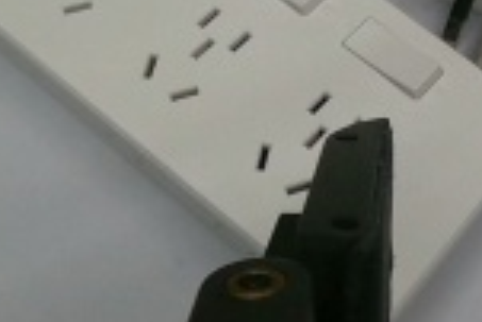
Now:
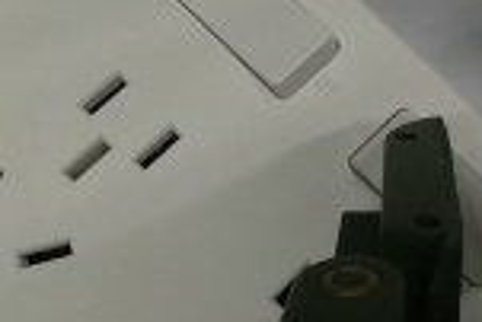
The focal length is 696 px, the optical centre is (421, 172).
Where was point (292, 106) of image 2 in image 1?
[310, 19]
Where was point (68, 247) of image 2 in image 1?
[198, 91]
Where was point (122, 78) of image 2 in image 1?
[217, 8]
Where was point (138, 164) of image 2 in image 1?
[230, 49]
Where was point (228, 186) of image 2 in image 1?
[279, 58]
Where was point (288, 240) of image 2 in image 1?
[314, 82]
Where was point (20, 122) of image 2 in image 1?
[165, 33]
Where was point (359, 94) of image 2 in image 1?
[345, 11]
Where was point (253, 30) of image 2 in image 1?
out of view
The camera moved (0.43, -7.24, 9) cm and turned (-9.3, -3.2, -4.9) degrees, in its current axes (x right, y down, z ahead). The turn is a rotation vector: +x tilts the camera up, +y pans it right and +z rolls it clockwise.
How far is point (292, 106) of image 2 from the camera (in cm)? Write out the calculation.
Match in image 1: (310, 19)
Lens distortion: small
Without the rotation = (310, 19) rotated by (9.3, 3.2, 4.9) degrees = (364, -111)
Disparity in y = -111 - 106 = -217 px
Pixels from centre = -111 - 172 = -283 px
Depth = (focal length · move down - pixels from centre · move ahead) / disparity = (696 · (-7.24) - (-283) · 9) / (-217) = (-5039.04 - (-2547)) / (-217) = -2492.04 / (-217) = 11.5 cm
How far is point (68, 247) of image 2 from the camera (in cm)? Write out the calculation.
Match in image 1: (198, 91)
Lens distortion: small
Without the rotation = (198, 91) rotated by (9.3, 3.2, 4.9) degrees = (246, -42)
Disparity in y = -42 - 247 = -289 px
Pixels from centre = -42 - 172 = -214 px
Depth = (focal length · move down - pixels from centre · move ahead) / disparity = (696 · (-7.24) - (-214) · 9) / (-289) = (-5039.04 - (-1926)) / (-289) = -3113.04 / (-289) = 10.8 cm
